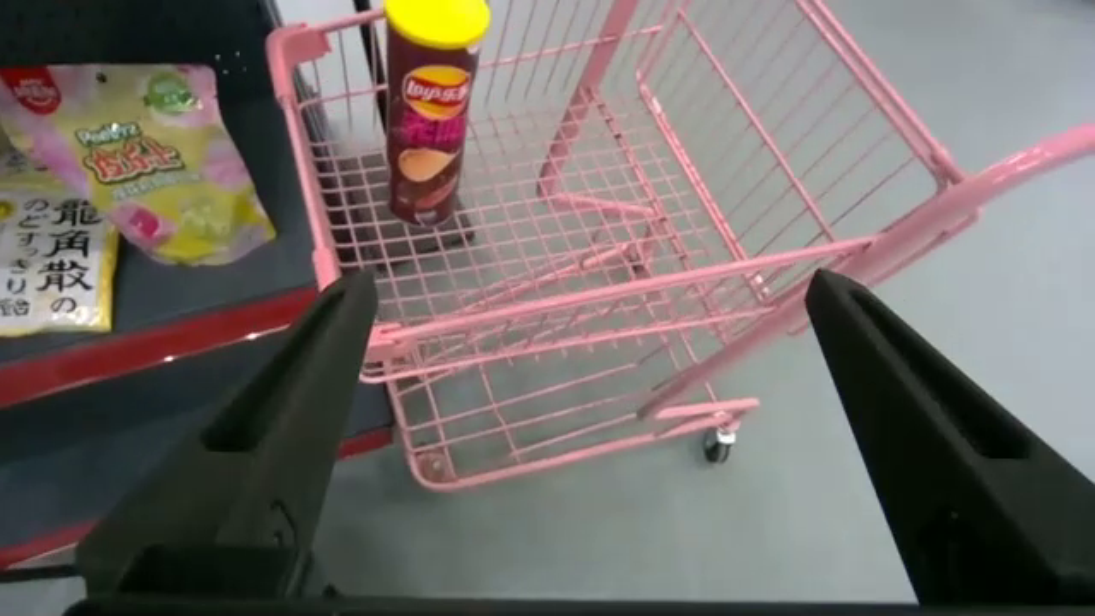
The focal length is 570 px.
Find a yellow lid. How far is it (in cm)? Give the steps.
Pixel: (432, 31)
Opposite edges: (390, 24), (488, 24)
Span in pixels = 488 − 390 = 98 px
Real span ≈ 6.3 cm
Distance = focal length × real span / span in pixels = 570 × 6.3 / 98 = 36.6 cm
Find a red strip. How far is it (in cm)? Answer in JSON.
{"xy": [366, 442], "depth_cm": 95.0}
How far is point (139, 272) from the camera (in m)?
0.59
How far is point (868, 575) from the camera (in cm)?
101.7
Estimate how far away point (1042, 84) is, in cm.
181.1
